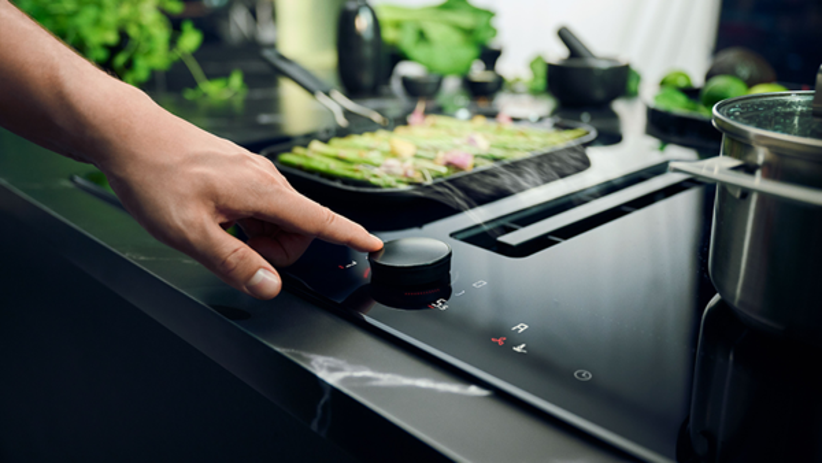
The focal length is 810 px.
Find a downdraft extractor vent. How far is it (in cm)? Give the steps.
Location: (574, 213)
Edge pixels: (454, 237), (698, 182)
Size in pixels = sqrt((698 - 454)^2 + (237 - 182)^2) = 250 px
Actual size: about 24.5 cm
Distance = focal length * actual size / size in pixels = 810 * 24.5 / 250 = 79.4 cm
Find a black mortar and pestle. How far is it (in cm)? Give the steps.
Location: (585, 76)
Edge pixels: (548, 63), (624, 91)
Size in pixels = sqrt((624 - 548)^2 + (91 - 63)^2) = 81 px
Actual size: about 12.5 cm
Distance = focal length * actual size / size in pixels = 810 * 12.5 / 81 = 125.0 cm
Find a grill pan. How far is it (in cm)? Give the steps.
Location: (455, 182)
Edge pixels: (291, 180), (589, 166)
Size in pixels = sqrt((589 - 291)^2 + (180 - 166)^2) = 298 px
Actual size: about 31.0 cm
Distance = focal length * actual size / size in pixels = 810 * 31.0 / 298 = 84.3 cm
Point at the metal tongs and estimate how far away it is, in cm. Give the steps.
Location: (321, 89)
Edge pixels: (260, 52), (387, 125)
Size in pixels = sqrt((387 - 260)^2 + (125 - 52)^2) = 146 px
Actual size: about 20.9 cm
Distance = focal length * actual size / size in pixels = 810 * 20.9 / 146 = 116.0 cm
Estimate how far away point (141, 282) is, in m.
0.699
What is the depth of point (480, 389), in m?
0.536
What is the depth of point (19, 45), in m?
0.634
